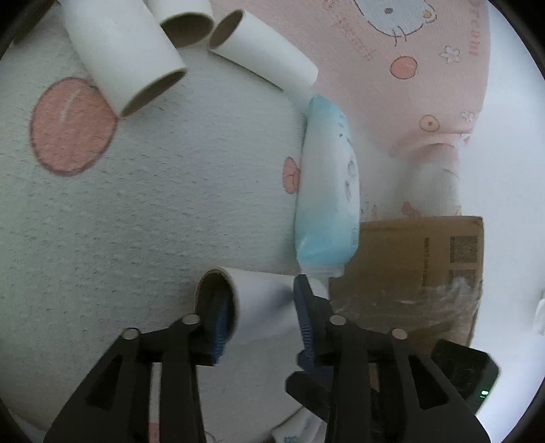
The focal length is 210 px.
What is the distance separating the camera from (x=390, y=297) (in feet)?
0.61

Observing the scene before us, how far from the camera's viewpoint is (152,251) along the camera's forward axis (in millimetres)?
97

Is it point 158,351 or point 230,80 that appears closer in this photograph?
point 158,351

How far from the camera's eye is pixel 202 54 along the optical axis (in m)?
0.11

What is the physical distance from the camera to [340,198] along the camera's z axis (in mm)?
169

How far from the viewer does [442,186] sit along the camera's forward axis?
1.219 feet

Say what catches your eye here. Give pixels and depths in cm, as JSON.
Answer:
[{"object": "white paper tube", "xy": [262, 290], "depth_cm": 10.9}]

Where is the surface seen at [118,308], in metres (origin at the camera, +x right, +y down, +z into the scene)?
(-0.076, 0.042, 0.080)

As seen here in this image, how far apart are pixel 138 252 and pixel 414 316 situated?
0.799 feet

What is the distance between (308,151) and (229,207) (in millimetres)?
91

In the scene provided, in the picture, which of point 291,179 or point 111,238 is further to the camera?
point 291,179

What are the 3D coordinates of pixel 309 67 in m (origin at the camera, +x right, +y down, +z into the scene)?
(0.036, -0.144, 0.146)

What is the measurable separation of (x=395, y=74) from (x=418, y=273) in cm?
36.0

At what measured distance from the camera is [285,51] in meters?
0.12

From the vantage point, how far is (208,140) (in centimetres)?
12.3

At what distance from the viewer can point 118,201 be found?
3.27 inches

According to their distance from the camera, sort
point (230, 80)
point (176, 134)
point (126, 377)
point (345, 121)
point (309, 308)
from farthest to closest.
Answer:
point (345, 121) → point (230, 80) → point (176, 134) → point (309, 308) → point (126, 377)

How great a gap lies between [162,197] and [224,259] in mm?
56
